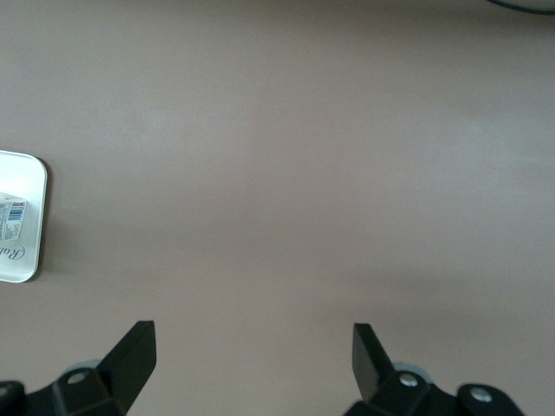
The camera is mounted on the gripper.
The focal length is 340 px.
Depth to point <251, 323>, please. A rough figure will do.
58 cm

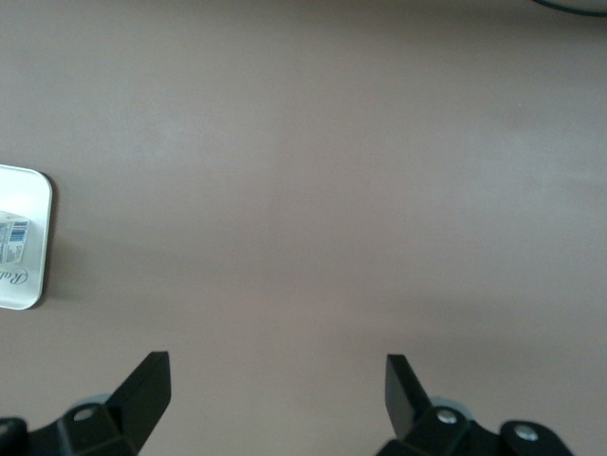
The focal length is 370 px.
Depth to point <487, 247>, please. A rough figure will do.
57 cm

